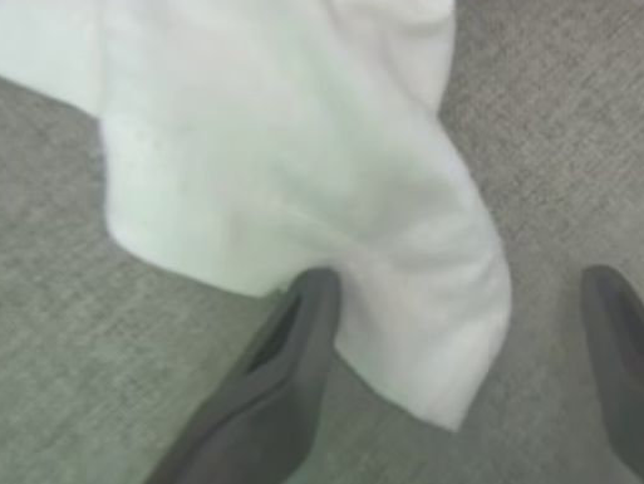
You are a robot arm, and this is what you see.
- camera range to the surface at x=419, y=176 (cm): 8.8
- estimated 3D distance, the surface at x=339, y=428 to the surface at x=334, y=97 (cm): 5.0
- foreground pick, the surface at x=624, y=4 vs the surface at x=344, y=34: surface at x=344, y=34
